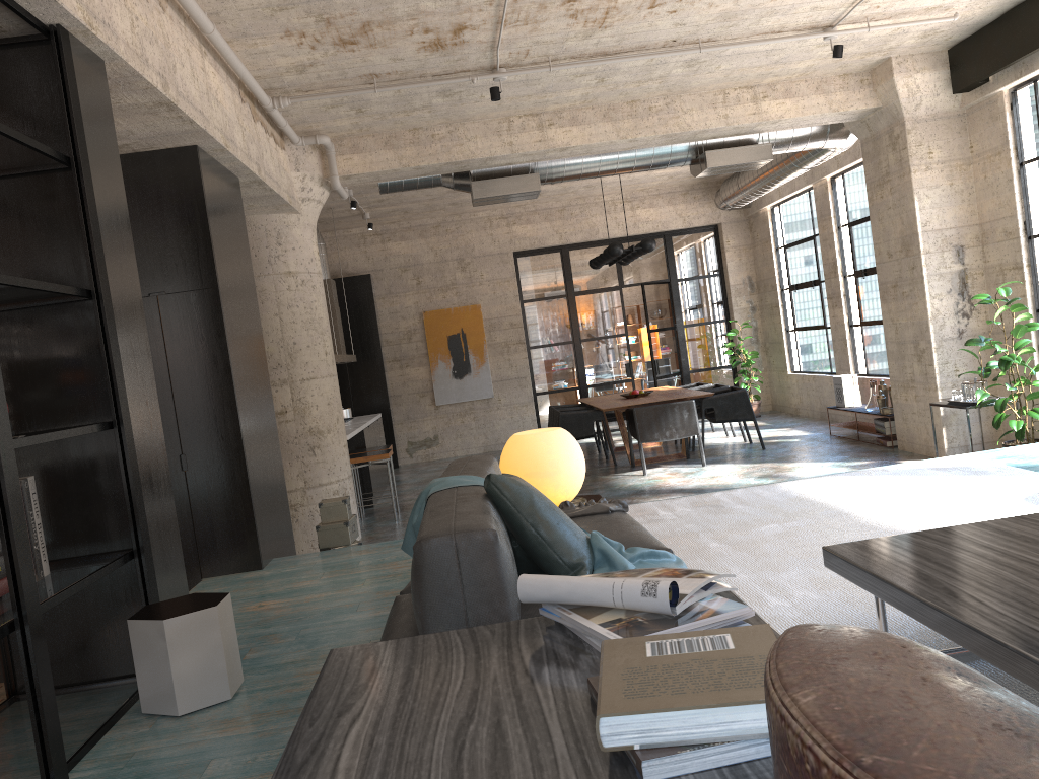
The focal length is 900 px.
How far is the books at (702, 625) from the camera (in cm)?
165.9
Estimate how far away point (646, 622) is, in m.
1.626
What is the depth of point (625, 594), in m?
1.657
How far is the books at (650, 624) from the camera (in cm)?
164.1
